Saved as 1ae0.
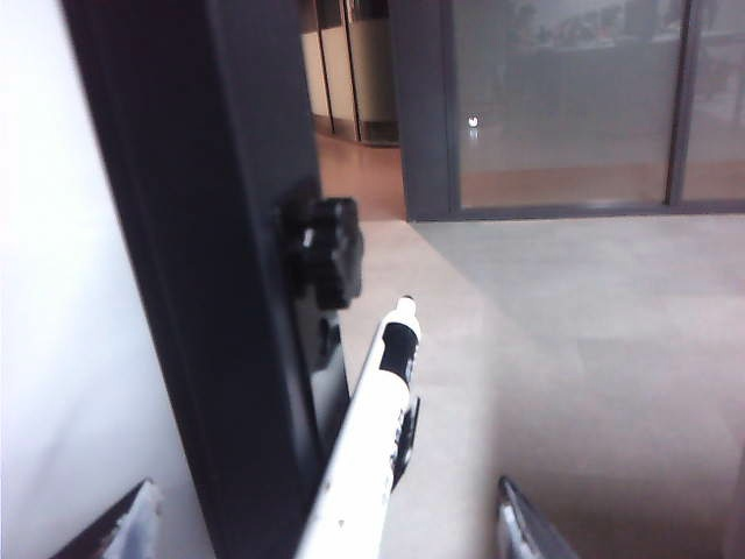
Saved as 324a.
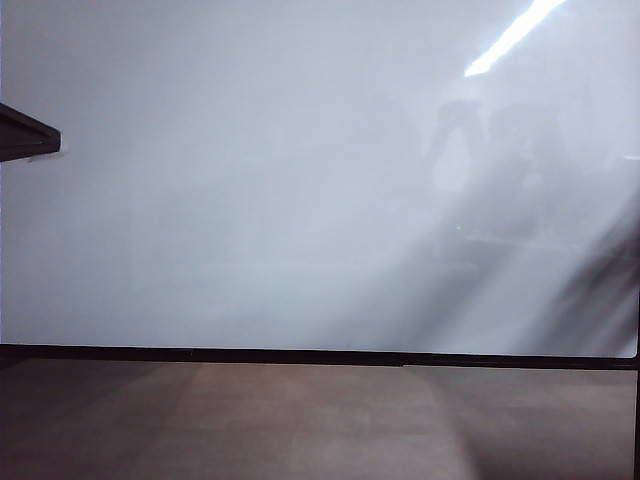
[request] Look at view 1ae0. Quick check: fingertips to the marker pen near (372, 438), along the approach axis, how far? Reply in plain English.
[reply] The fingertips would draw level with the marker pen near (372, 438) after a forward move of 2.9 centimetres.
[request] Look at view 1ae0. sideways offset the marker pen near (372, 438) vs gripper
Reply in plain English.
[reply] The sideways correction needed to align the end effector with the marker pen near (372, 438) is 0.7 centimetres to the right.
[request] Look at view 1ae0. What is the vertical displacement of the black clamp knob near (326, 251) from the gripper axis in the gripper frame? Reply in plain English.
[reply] Relative to where the jaws point in the wrist view, the black clamp knob near (326, 251) is 2.8 centimetres up.
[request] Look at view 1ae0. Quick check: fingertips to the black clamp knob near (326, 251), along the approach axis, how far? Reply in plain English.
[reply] Projected onto the approach axis, the distance from the fingertips to the black clamp knob near (326, 251) comes to 3.6 centimetres.
